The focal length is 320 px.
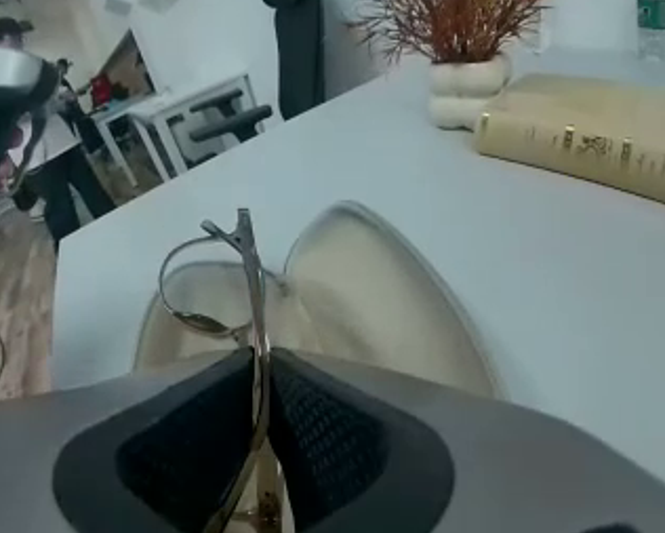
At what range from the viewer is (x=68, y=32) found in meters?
2.573

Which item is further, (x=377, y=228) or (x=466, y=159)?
(x=466, y=159)

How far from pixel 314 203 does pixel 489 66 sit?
9.23 inches

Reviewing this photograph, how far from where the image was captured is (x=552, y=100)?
0.846ft

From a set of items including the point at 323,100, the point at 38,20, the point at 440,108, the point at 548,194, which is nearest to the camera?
the point at 548,194

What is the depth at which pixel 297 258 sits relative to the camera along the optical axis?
19.8 centimetres

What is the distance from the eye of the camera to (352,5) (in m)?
0.812

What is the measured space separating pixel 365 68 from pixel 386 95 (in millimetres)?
586

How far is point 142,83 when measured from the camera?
2.660 metres

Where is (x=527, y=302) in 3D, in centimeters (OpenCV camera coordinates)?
(11.1, 2.3, 17.8)

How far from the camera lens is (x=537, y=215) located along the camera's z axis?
226 millimetres

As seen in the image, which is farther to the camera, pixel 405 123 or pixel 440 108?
pixel 405 123

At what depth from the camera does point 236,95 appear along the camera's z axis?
1196mm

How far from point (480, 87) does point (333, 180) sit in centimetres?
18.9

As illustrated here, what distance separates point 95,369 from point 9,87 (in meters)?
0.188

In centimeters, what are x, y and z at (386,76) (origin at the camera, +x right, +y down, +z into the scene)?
(13.2, -40.4, 62.2)

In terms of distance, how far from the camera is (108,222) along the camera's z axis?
0.366 meters

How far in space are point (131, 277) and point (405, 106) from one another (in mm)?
448

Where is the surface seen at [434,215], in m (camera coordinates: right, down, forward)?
(0.082, -0.038, 0.253)

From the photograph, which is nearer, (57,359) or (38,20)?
(57,359)

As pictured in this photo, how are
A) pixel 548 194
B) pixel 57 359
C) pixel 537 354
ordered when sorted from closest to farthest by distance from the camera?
pixel 537 354
pixel 57 359
pixel 548 194

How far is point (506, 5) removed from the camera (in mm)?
229

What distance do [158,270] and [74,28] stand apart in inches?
200.08
